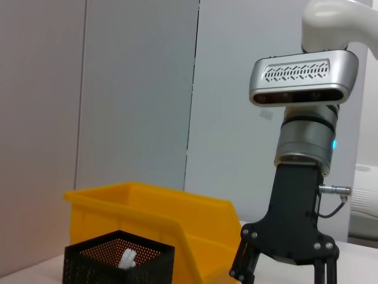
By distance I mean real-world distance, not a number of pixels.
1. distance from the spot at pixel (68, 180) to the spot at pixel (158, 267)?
12.5 inches
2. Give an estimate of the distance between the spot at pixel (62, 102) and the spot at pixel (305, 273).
18.6 inches
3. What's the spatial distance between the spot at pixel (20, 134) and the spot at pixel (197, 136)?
20.6 inches
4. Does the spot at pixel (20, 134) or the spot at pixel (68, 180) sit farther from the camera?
the spot at pixel (68, 180)
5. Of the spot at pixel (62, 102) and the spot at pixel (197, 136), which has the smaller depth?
the spot at pixel (62, 102)
